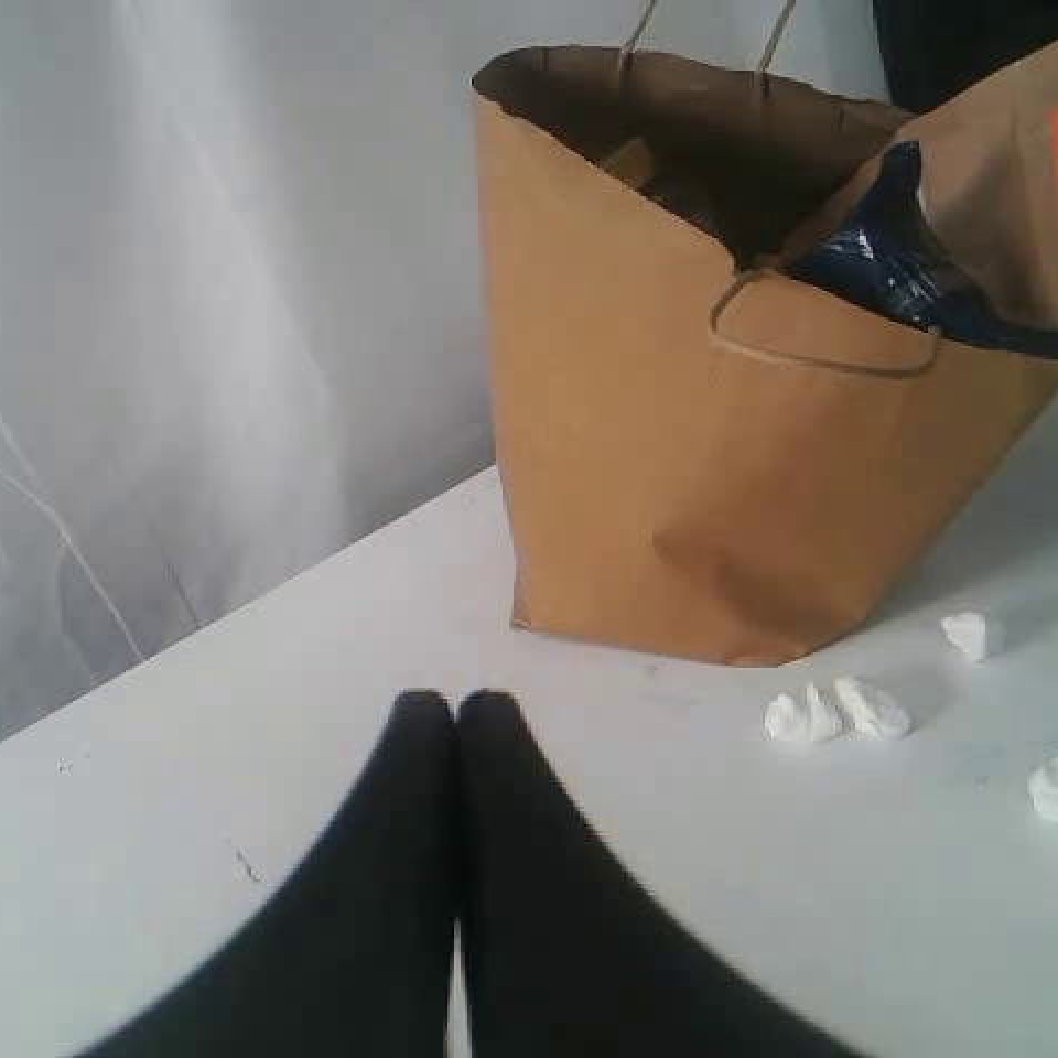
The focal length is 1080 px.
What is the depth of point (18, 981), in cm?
48.9
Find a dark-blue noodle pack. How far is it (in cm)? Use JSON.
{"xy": [893, 252], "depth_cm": 39.2}
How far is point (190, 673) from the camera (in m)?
0.715
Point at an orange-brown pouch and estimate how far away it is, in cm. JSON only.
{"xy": [1041, 199], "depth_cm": 40.0}
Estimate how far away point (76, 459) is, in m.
0.763
